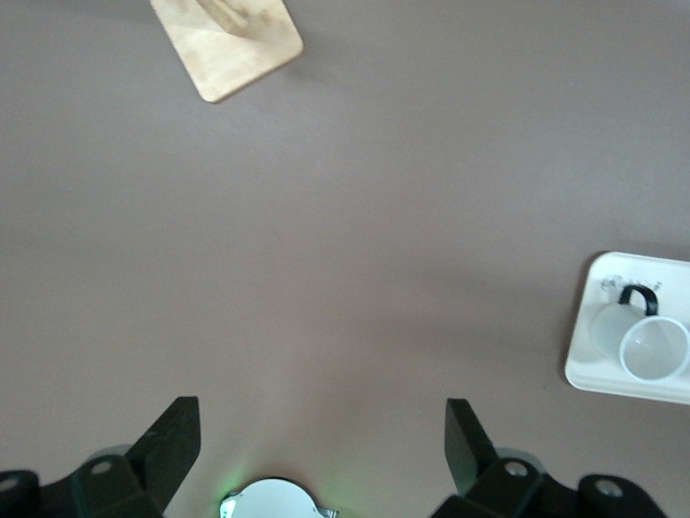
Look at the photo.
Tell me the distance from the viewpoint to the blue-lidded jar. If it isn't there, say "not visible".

not visible

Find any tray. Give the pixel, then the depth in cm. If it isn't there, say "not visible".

(595, 369), 65.5 cm

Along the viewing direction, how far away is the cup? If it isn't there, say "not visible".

Around 59.0 cm.

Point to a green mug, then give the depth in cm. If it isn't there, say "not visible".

not visible

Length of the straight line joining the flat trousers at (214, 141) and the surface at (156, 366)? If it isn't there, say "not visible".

not visible

